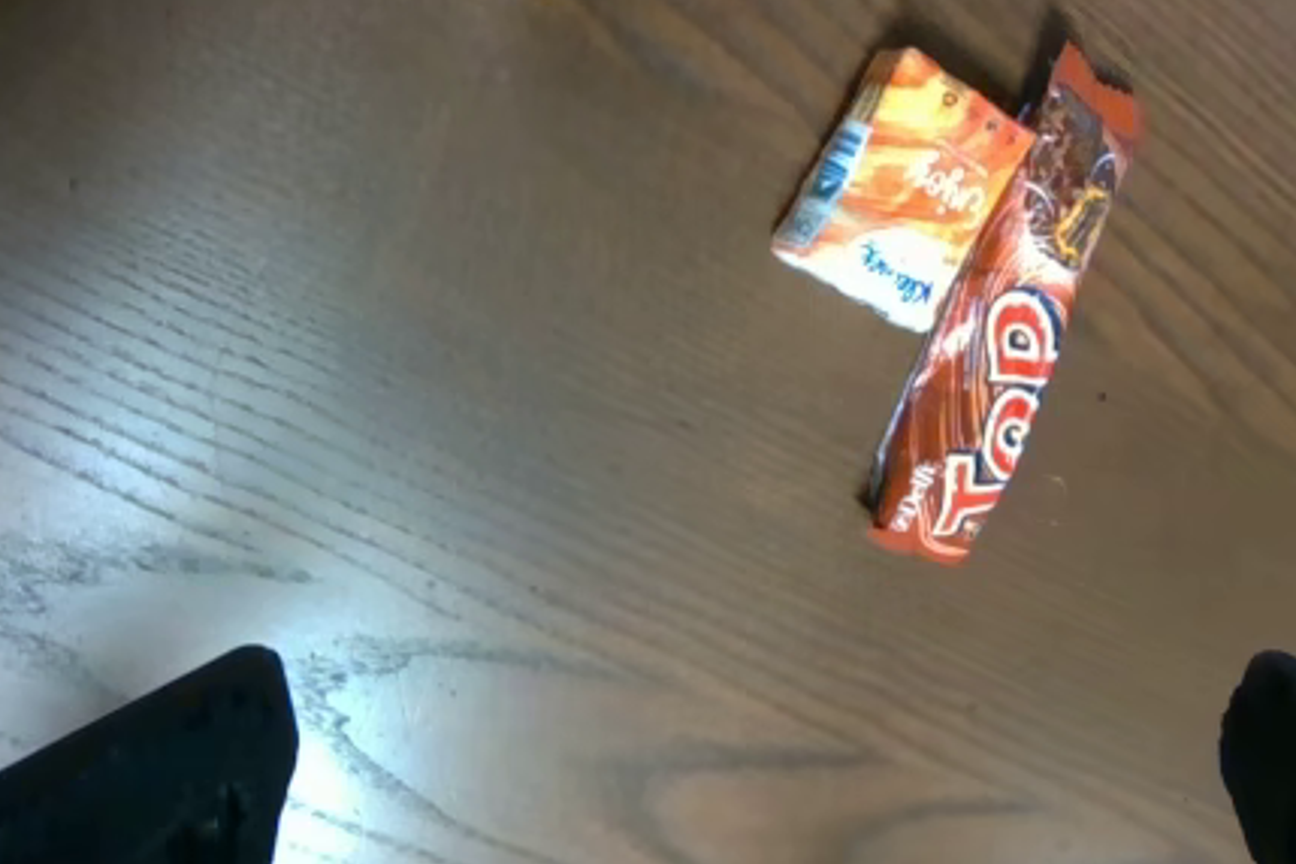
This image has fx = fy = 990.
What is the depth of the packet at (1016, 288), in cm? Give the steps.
Physical size ≈ 16.7 cm
Endpoints: (909, 550), (1100, 86)
Apparent size = √((1100 − 909)² + (550 − 86)²) = 502 px
Depth = focal length × physical size / apparent size = 990 × 16.7 / 502 = 32.9 cm
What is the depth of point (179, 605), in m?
0.29
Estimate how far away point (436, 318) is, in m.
0.29
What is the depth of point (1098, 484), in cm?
38.1
